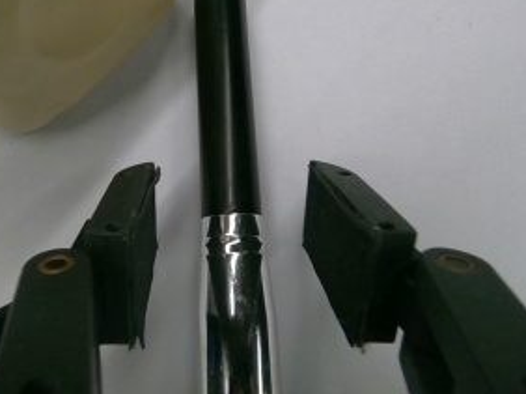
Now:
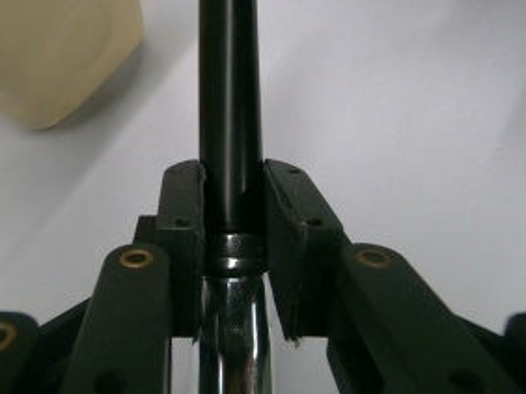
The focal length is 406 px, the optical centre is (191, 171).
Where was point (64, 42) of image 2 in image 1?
[48, 15]
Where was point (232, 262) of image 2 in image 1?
moved
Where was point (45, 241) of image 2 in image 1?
hidden
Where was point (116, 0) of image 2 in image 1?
out of view
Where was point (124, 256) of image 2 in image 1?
on the gripper
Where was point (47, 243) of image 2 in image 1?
hidden
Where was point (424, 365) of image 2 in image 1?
on the gripper
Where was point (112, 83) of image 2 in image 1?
[124, 72]
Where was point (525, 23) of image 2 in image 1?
out of view
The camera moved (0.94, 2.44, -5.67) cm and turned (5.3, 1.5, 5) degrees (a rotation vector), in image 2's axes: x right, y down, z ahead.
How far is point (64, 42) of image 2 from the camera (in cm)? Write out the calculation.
Same point in image 1: (48, 15)
Lens distortion: small
Corrected for the turn = (48, 15) rotated by (-5.3, -1.5, -5) degrees = (29, 68)
Parallax in x = 29 - 64 = -35 px
Pixels from centre = 29 - 191 = -162 px
Depth = (focal length * move right - pixels from centre * move ahead) / parallax = (406 * 0.94 - (-162) * (-5.67)) / (-35) = (381.64 - 918.54) / (-35) = -536.9 / (-35) = 15.3 cm
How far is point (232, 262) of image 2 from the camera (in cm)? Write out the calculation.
Same point in image 1: it moved, so can't triangulate
Depth by eye ≈ 8.1 cm
